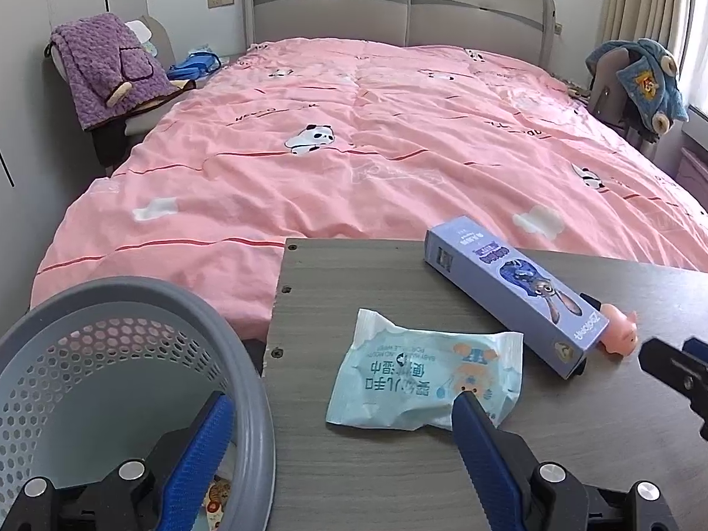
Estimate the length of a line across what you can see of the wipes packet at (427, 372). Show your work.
Physical span ~ 5.5 cm
Edges: (419, 427), (434, 331)
Span in pixels = sqrt((434 - 419)**2 + (427 - 331)**2) = 97 px
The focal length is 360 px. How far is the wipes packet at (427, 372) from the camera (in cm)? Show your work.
Distance from the camera = focal length * physical span / span in pixels = 360 * 5.5 / 97 = 20.4 cm
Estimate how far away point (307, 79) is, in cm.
95.3
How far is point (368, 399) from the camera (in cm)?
19.8
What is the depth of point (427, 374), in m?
0.193
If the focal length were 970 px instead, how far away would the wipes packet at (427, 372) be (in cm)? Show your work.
Distance from the camera = focal length * physical span / span in pixels = 970 * 5.5 / 97 = 55.0 cm
